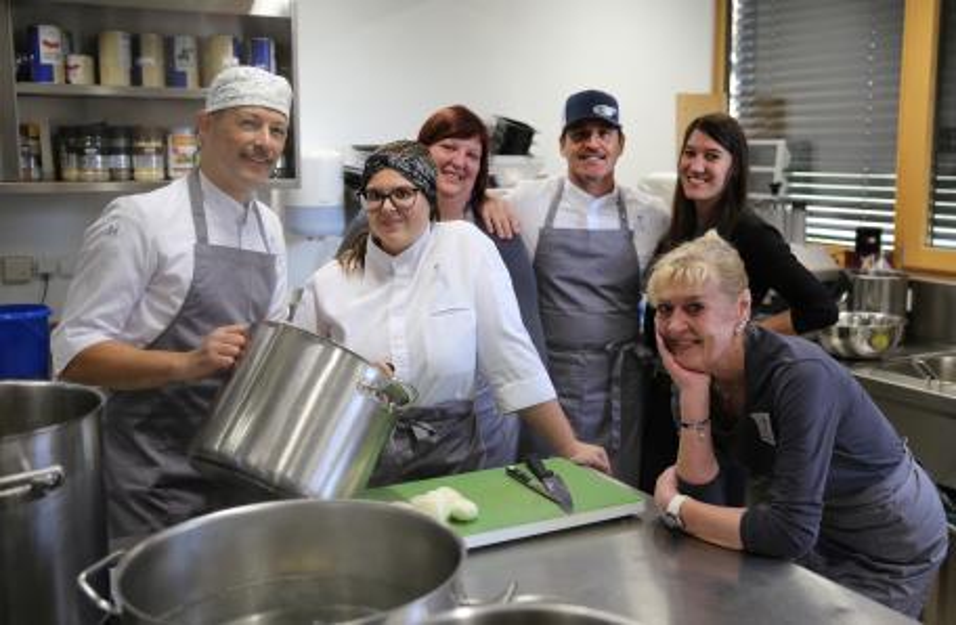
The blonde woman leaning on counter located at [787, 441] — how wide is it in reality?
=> 0.50 m.
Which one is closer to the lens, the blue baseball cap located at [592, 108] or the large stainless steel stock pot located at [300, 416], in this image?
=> The large stainless steel stock pot.
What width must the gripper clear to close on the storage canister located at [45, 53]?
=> 0.10 m.
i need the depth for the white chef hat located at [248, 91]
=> 3.17 m.
